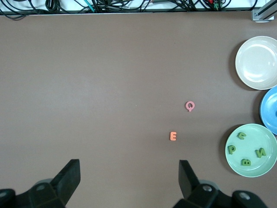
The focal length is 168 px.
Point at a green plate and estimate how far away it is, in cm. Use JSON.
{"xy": [266, 139], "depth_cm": 62.9}
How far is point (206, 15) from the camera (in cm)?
63.7
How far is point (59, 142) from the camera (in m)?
0.628
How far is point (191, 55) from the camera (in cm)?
63.6
